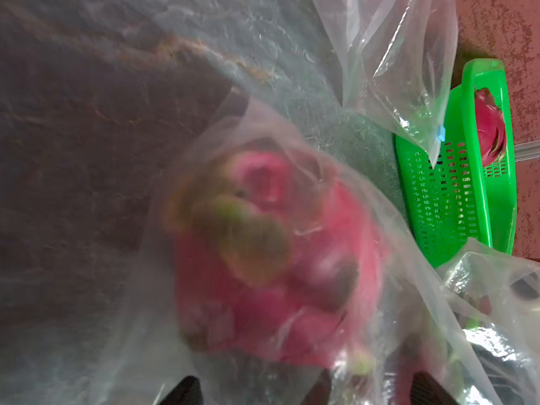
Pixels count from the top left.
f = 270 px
1. Were the red fruit at 490,118 moved across to the gripper's other side, would it appear left of the gripper in the image?
yes
2. If I pad the canvas so the green basket at 460,197 ends up centred, which side needs no padding, right or left?
left
3. Which side of centre would the red fruit at 490,118 appear on in a copy of this photo wrongly mirrored left-to-right once, right or left?
left
